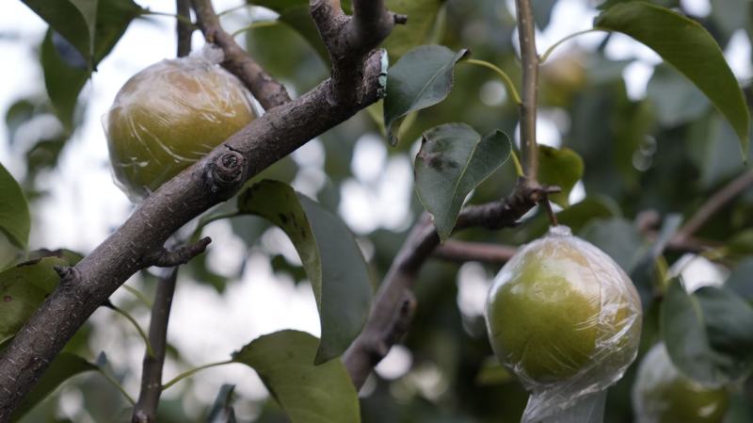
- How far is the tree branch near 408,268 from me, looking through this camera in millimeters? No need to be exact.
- 811 mm.
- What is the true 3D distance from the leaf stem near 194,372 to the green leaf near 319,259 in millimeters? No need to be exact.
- 124 mm.
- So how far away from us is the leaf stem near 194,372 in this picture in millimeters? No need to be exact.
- 692 mm.
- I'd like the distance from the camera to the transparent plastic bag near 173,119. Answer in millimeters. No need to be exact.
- 642 mm.
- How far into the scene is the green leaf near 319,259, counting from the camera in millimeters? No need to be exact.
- 612 mm.
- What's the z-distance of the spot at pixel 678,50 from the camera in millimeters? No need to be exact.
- 675 mm.
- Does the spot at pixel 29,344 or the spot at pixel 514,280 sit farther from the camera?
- The spot at pixel 514,280.
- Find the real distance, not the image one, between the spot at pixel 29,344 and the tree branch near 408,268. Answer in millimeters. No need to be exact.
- 309 mm.
